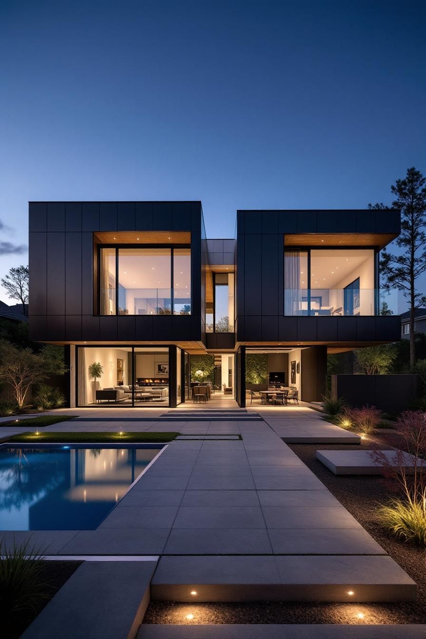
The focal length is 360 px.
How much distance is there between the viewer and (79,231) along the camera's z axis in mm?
15695

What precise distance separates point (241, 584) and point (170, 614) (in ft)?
1.94

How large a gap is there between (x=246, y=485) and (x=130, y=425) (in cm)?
698

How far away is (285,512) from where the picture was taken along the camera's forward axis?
4660 mm

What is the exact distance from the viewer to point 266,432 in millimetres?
10648

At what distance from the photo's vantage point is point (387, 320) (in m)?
15.6

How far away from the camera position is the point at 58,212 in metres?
15.8

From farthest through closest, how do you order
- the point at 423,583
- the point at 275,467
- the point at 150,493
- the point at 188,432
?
1. the point at 188,432
2. the point at 275,467
3. the point at 150,493
4. the point at 423,583

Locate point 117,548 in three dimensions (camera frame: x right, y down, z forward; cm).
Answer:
(-96, 231, 367)

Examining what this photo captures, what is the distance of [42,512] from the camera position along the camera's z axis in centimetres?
541

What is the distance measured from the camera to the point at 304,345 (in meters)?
18.5

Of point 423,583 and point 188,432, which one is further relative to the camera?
point 188,432

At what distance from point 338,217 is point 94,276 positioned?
10.8 m

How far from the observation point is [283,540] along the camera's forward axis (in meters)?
3.86

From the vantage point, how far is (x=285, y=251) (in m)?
16.8

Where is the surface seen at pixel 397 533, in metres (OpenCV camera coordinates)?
(2.07, 2.40, 4.07)

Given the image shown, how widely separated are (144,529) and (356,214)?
1479 cm

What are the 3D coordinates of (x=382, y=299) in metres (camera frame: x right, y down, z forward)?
(7.43, -0.89, 15.95)

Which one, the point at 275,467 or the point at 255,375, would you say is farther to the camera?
the point at 255,375

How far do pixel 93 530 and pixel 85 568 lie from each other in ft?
3.44

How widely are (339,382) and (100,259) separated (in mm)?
11601

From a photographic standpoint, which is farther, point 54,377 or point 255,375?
point 255,375

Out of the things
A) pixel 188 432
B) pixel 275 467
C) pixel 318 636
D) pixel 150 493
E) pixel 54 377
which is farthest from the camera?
pixel 54 377
